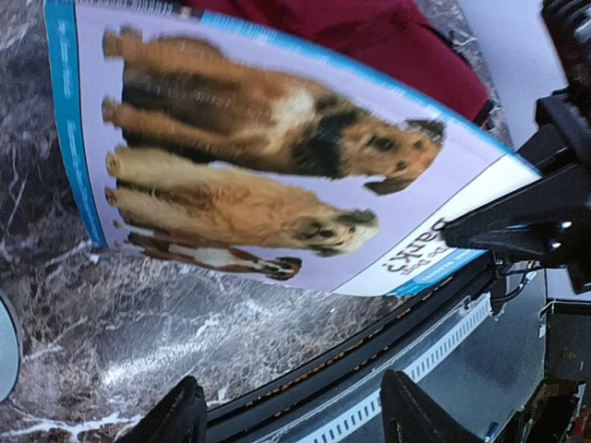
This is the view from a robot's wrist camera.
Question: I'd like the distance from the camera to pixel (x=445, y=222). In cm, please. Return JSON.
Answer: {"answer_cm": 14.2}

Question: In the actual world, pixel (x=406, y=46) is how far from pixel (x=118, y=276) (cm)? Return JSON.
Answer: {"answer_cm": 44.8}

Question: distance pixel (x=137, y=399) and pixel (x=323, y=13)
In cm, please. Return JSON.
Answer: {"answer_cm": 42.4}

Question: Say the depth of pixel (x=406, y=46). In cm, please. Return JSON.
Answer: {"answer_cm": 37.7}

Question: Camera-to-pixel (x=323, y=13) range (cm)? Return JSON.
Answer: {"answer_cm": 28.5}

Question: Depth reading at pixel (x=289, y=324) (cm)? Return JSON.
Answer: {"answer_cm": 30.8}

